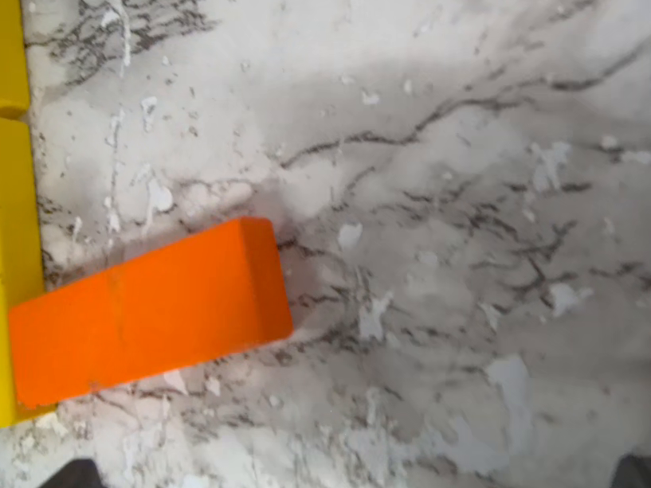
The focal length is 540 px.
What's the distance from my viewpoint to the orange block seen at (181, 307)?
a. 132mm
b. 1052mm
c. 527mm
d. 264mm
a
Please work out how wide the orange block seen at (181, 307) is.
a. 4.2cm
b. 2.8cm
b
